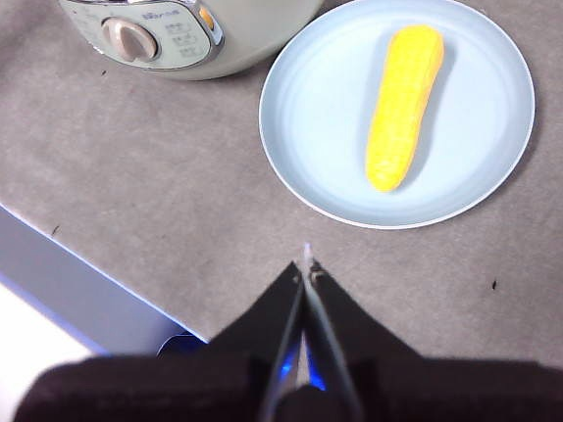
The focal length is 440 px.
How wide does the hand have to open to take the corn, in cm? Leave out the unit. 3.2
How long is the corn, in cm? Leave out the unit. 13.1
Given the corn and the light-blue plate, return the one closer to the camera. corn
